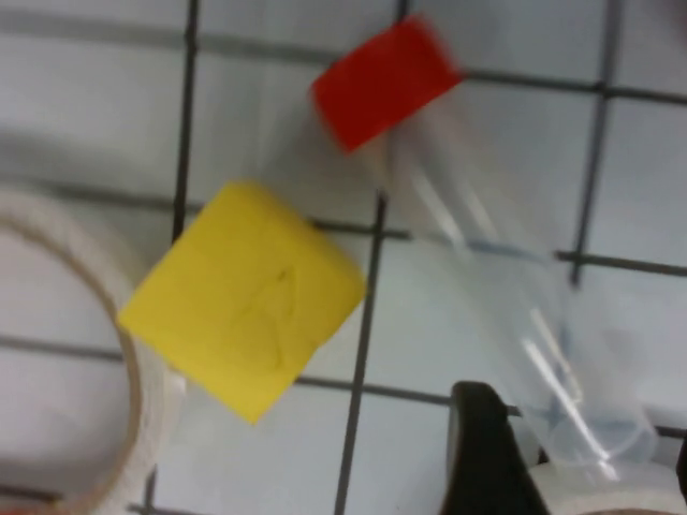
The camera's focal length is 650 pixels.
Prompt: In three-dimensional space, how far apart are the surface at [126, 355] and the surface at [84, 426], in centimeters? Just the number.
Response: 3.0

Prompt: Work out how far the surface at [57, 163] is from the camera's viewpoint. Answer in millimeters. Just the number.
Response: 165

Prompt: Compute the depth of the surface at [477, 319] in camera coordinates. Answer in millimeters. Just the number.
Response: 169

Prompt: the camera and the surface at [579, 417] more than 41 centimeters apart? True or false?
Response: false

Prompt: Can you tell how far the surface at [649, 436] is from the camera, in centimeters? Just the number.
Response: 16.8

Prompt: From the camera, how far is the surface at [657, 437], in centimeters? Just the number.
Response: 17.2

